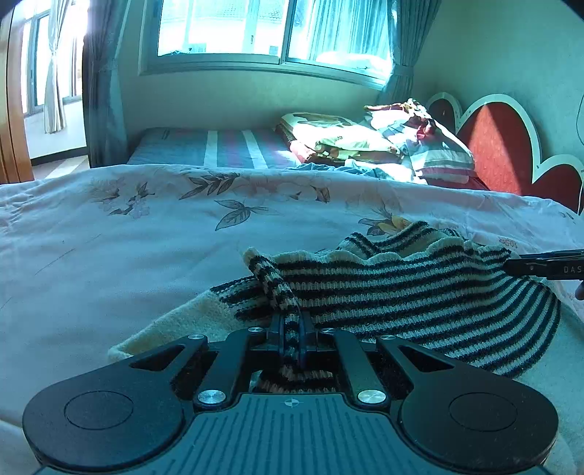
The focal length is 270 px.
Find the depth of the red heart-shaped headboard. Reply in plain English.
Close to 120.6 centimeters.
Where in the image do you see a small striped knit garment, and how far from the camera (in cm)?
(x=419, y=292), 18.4 centimeters
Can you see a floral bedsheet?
yep
